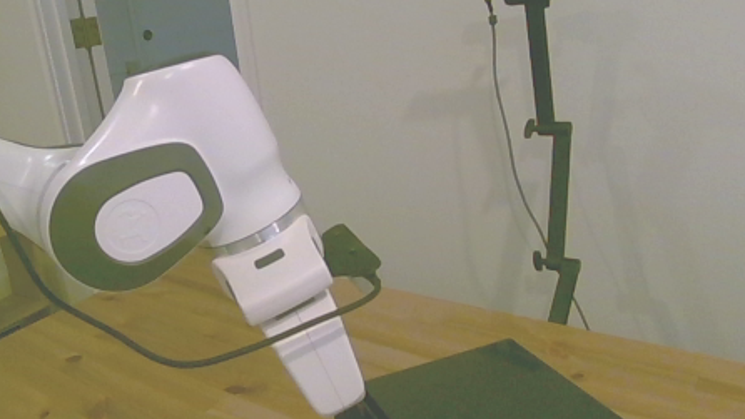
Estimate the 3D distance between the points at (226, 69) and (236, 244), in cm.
12.2
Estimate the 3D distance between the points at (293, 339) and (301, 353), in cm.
1.0
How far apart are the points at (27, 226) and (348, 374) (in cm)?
25.8
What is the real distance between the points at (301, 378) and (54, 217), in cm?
18.5
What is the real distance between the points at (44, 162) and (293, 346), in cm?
23.5
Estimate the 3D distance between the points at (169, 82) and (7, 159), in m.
0.149
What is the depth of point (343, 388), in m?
0.428
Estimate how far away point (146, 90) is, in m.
0.431
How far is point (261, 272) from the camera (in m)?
0.440
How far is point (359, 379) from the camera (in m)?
0.430
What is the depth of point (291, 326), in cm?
42.5
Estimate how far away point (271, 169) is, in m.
0.463
